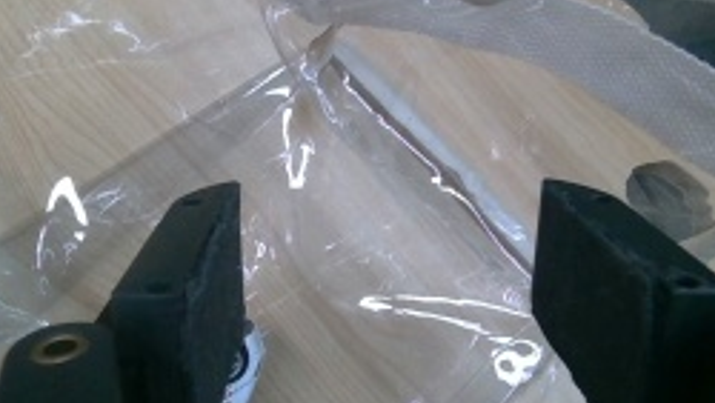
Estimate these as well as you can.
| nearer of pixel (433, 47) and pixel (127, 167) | Pixel (127, 167) |
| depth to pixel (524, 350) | 0.292 meters |
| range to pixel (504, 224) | 0.311 meters |
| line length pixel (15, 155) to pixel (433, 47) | 0.218 meters |
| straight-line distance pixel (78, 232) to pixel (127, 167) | 0.037 meters |
